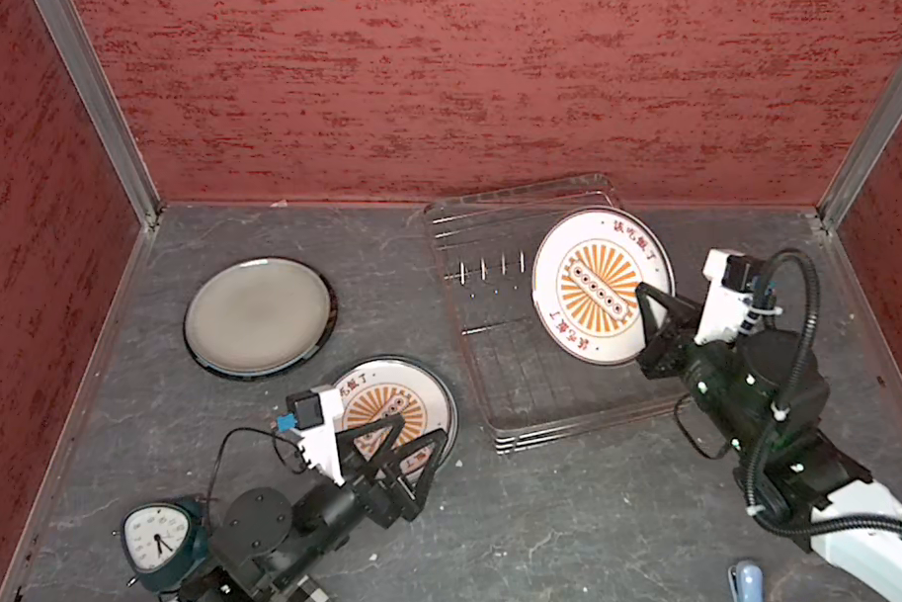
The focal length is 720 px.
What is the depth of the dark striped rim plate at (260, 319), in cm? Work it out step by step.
Opposite edges: (183, 319), (337, 319)
Actual span ≈ 22.3 cm
Span in the image = 337 − 183 = 154 px
Depth = focal length × actual span ÷ span in the image = 720 × 22.3 ÷ 154 = 104.3 cm
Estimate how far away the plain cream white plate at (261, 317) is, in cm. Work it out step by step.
Opposite edges: (185, 317), (337, 317)
Actual span ≈ 22.1 cm
Span in the image = 337 − 185 = 152 px
Depth = focal length × actual span ÷ span in the image = 720 × 22.1 ÷ 152 = 104.7 cm
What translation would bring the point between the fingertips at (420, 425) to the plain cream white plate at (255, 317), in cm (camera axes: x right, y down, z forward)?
-26.1, -9.5, 30.4
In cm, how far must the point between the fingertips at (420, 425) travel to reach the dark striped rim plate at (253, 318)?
41.2
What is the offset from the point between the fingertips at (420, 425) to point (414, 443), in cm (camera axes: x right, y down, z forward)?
-0.2, 0.3, -6.5
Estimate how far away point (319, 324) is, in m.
1.055
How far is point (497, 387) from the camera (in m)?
1.013
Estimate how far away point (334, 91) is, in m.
1.097
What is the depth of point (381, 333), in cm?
107.7
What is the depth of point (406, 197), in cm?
127.9
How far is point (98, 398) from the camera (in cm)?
102.5
